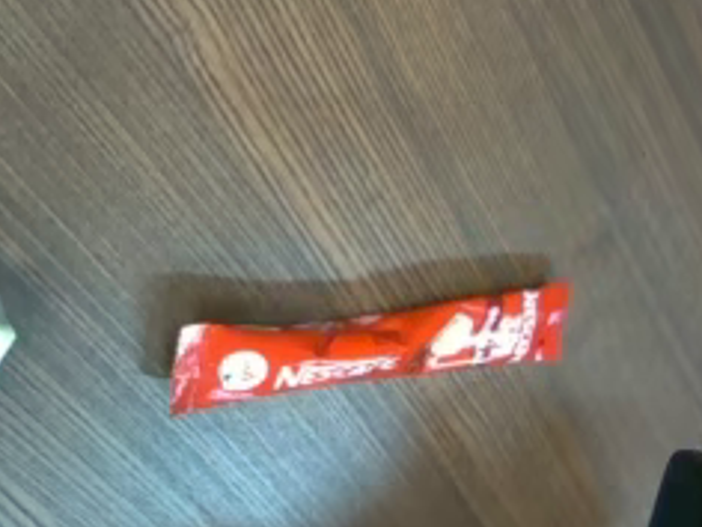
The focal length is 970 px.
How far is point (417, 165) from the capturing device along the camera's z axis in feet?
1.07

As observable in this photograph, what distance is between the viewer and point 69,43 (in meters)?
0.25

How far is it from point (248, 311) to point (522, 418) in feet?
0.45

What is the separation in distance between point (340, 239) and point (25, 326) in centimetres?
10.6

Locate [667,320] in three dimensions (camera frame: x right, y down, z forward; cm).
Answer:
(12.3, 2.1, 41.8)

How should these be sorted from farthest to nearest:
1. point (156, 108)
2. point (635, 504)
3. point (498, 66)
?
point (635, 504), point (498, 66), point (156, 108)

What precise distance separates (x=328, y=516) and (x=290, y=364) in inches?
3.32

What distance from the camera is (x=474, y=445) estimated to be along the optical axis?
39.2 centimetres

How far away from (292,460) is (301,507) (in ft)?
0.07

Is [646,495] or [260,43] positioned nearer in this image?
[260,43]

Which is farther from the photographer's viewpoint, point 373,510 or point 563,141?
point 373,510

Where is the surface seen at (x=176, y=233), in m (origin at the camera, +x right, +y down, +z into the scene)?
(-0.053, -0.009, 0.291)

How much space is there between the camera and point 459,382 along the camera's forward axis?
1.229 ft

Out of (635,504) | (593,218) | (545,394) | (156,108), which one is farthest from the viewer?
(635,504)

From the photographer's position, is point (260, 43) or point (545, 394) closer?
point (260, 43)

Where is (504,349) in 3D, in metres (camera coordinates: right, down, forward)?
(0.053, 0.030, 0.366)

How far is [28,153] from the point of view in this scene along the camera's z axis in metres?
0.26

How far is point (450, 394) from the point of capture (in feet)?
1.23

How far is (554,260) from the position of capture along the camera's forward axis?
374 mm

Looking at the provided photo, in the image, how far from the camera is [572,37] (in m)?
0.34

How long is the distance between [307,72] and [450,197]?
0.07 m

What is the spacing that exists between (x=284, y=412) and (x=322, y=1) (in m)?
0.14

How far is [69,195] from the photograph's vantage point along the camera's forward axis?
0.27 meters
